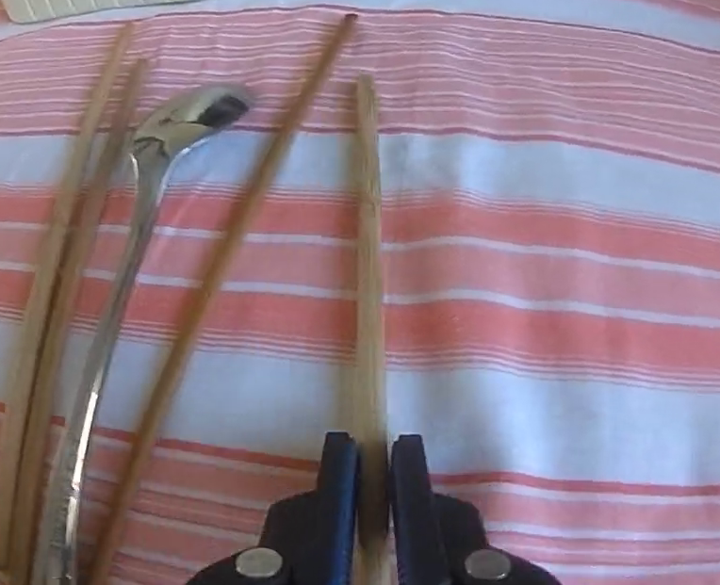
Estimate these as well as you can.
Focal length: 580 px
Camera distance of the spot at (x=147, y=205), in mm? 170mm
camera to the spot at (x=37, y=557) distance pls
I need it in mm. 112mm
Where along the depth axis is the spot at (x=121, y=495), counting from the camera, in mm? 122mm
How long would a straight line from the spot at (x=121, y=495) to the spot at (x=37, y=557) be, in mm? 28mm
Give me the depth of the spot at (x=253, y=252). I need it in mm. 159mm
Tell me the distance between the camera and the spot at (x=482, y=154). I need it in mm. 172mm
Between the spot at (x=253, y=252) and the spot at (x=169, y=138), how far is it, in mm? 58mm
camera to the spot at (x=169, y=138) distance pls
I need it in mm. 182mm
